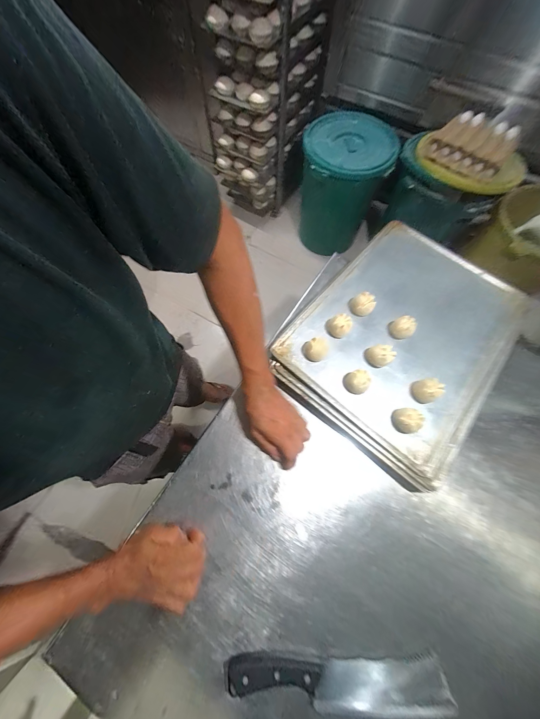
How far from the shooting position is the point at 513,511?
1.359ft

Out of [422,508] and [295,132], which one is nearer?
[422,508]

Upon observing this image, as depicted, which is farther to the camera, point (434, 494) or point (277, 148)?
point (277, 148)

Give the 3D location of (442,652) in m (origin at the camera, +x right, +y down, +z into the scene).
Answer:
(0.246, 0.418, 0.357)

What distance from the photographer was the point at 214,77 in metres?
1.083

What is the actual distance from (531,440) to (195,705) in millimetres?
663

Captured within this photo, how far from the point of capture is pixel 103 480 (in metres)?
0.518

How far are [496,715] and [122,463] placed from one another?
2.244 feet

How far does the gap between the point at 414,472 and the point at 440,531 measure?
110 mm

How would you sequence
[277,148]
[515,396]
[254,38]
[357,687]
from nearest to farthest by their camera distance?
[357,687]
[515,396]
[254,38]
[277,148]

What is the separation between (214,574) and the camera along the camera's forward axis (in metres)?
0.378

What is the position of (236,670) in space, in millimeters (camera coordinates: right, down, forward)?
(-44, 411, 331)

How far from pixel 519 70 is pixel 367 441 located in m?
1.420

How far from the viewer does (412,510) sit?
41.5 centimetres

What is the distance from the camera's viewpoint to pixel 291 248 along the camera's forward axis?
154.0 centimetres

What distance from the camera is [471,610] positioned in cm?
37.2

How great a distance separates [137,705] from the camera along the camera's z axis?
0.325 m

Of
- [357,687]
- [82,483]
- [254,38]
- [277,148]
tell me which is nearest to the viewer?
[357,687]

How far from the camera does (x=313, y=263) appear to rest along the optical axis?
1.510 m

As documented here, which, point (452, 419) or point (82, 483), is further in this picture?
point (82, 483)

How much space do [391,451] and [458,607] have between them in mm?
238

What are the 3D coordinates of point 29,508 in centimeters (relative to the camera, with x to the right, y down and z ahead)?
(-103.2, 63.8, 107.6)

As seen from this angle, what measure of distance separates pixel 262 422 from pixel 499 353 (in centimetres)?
46.4
